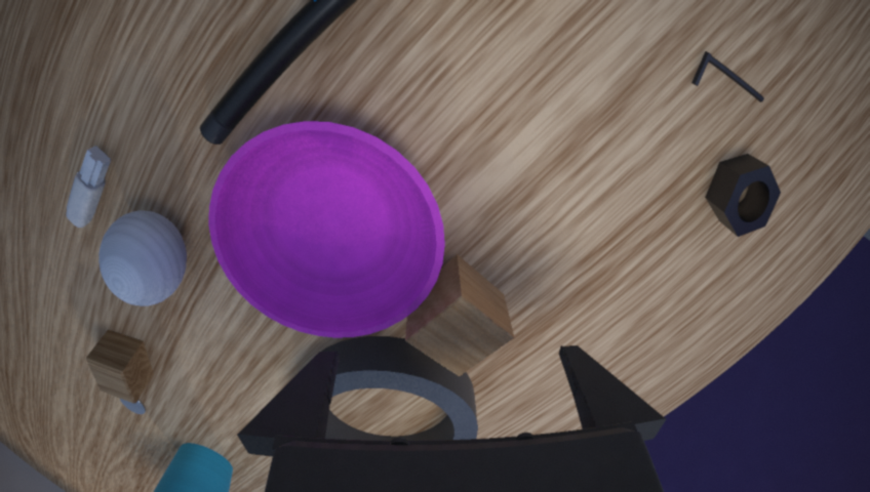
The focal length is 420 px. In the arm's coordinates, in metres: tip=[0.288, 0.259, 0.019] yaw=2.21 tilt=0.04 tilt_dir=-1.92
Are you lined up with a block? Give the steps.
Block: pixel (460, 319)
Going straight down, the gripper lands at: (449, 334)
Error right in the image ≈ 0.005 m
Error up in the image ≈ 0.008 m
Image right, in the arm's axes = (cos(yaw), sin(yaw)) = (cos(2.21), sin(2.21)) = (-0.597, 0.803)
Image up, in the arm's axes = (-sin(yaw), cos(yaw)) = (-0.803, -0.597)
Move = error right × image right + error up × image up = 0.005 × (-0.597, 0.803) + 0.008 × (-0.803, -0.597) = (-0.009, -0.001) m
Goal = tip + move = (0.288, 0.259) + (-0.009, -0.001) = (0.279, 0.258) m
Distance to move = √((-0.009)² + (-0.001)²) = 0.009 m
Lined up (within 0.02 m)? 0.009 < 0.02, so yes
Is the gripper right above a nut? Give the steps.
Nut: pixel (753, 200)
Going straight down, the gripper lands at: (449, 334)
Error right in the image ≈ 0.149 m
Error up in the image ≈ 0.051 m
Image right, in the arm's axes = (cos(yaw), sin(yaw)) = (cos(2.21), sin(2.21)) = (-0.597, 0.803)
Image up, in the arm's axes = (-sin(yaw), cos(yaw)) = (-0.803, -0.597)
Move = error right × image right + error up × image up = 0.149 × (-0.597, 0.803) + 0.051 × (-0.803, -0.597) = (-0.130, 0.089) m
Goal = tip + move = (0.288, 0.259) + (-0.130, 0.089) = (0.158, 0.348) m
Distance to move = √((-0.130)² + 0.089²) = 0.158 m
Lined up (within 0.02 m)? 0.158 ≥ 0.02, so no
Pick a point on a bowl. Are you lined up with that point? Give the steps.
Bowl: pixel (326, 230)
Going straight down, the gripper lands at: (449, 334)
Error right in the image ≈ -0.051 m
Error up in the image ≈ 0.033 m
Image right, in the arm's axes = (cos(yaw), sin(yaw)) = (cos(2.21), sin(2.21)) = (-0.597, 0.803)
Image up, in the arm's axes = (-sin(yaw), cos(yaw)) = (-0.803, -0.597)
Move = error right × image right + error up × image up = -0.051 × (-0.597, 0.803) + 0.033 × (-0.803, -0.597) = (0.004, -0.061) m
Goal = tip + move = (0.288, 0.259) + (0.004, -0.061) = (0.292, 0.198) m
Distance to move = √(0.004² + (-0.061)²) = 0.061 m
Lined up (within 0.02 m)? 0.061 ≥ 0.02, so no
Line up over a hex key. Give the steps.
Hex key: pixel (725, 71)
Going straight down, the gripper lands at: (449, 334)
Error right in the image ≈ 0.117 m
Error up in the image ≈ 0.109 m
Image right, in the arm's axes = (cos(yaw), sin(yaw)) = (cos(2.21), sin(2.21)) = (-0.597, 0.803)
Image up, in the arm's axes = (-sin(yaw), cos(yaw)) = (-0.803, -0.597)
Move = error right × image right + error up × image up = 0.117 × (-0.597, 0.803) + 0.109 × (-0.803, -0.597) = (-0.157, 0.029) m
Goal = tip + move = (0.288, 0.259) + (-0.157, 0.029) = (0.131, 0.288) m
Distance to move = √((-0.157)² + 0.029²) = 0.160 m
Lined up before moving (within 0.02 m)? 0.160 ≥ 0.02, so no
